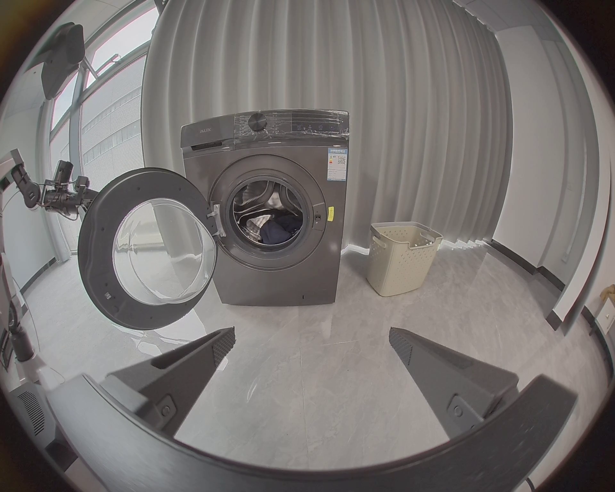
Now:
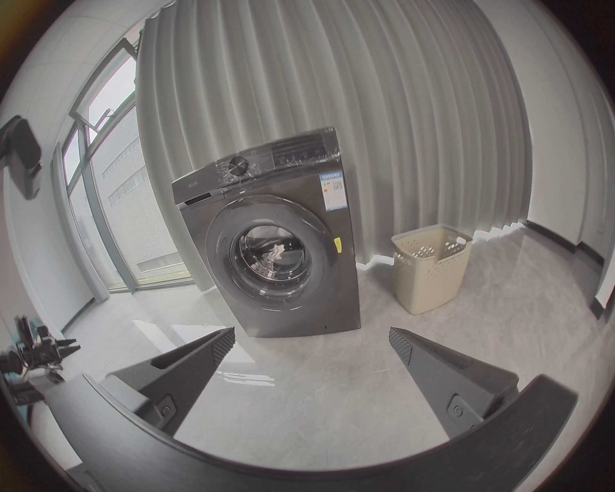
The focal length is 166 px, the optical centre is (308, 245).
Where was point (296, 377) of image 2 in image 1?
[271, 343]
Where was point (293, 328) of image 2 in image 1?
[271, 295]
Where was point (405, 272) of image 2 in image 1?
[379, 255]
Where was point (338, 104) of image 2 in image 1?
[346, 99]
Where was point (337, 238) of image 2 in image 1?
[331, 207]
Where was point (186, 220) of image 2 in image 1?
[187, 166]
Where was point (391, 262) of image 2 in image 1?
[365, 252]
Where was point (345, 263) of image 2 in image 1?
[333, 232]
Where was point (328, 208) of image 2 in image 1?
[329, 178]
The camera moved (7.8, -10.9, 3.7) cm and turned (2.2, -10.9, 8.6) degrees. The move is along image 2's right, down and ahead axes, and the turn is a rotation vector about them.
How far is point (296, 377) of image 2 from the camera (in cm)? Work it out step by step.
In image 1: (271, 343)
Lens distortion: too large to triangulate
Depth ≈ 57.9 cm
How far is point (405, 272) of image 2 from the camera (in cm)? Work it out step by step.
In image 1: (379, 255)
Lens distortion: too large to triangulate
Depth ≈ 68.5 cm
